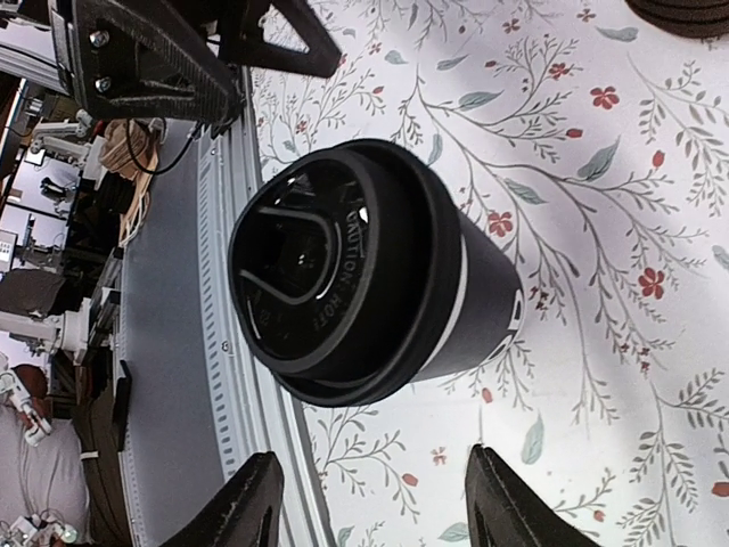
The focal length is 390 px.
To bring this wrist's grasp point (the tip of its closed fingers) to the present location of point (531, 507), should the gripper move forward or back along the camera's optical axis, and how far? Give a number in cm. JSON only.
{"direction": "back", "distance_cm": 3.3}

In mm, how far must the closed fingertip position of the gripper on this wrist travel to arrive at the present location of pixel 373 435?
144

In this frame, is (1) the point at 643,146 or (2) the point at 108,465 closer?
(1) the point at 643,146

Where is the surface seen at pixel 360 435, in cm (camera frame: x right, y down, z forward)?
(-0.4, 10.6, 23.5)

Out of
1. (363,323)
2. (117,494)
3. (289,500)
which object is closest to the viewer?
(363,323)

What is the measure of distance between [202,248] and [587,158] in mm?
414

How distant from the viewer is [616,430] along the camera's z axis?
0.140 m

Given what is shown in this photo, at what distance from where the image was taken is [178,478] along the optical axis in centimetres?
39.3

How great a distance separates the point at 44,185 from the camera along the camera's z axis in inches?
112.97

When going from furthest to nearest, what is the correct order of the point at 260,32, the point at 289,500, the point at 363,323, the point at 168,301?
1. the point at 168,301
2. the point at 289,500
3. the point at 260,32
4. the point at 363,323

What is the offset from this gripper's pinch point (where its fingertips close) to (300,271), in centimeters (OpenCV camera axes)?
(-2.2, -5.2, 2.5)

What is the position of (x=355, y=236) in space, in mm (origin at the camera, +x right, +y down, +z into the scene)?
(-3, -9, 100)

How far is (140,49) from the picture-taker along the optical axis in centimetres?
12.0

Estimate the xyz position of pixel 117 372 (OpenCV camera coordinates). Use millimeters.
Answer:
(-488, 199, 639)

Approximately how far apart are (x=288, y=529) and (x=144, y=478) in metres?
0.376

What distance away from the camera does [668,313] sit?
0.447ft

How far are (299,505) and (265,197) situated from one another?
24.1 centimetres

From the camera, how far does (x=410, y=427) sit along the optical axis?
0.698ft

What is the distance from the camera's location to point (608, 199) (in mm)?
165

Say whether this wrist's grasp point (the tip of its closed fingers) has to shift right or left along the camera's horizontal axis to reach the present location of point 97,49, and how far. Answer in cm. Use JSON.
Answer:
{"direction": "left", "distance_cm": 10.3}

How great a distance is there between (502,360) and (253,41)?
205 mm

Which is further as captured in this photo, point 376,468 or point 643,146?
point 376,468

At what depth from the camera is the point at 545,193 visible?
189 millimetres

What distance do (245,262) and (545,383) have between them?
0.146 m

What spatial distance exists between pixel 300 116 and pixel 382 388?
1.080 feet

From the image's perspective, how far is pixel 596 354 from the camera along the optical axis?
156 mm

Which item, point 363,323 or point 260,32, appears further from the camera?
point 260,32
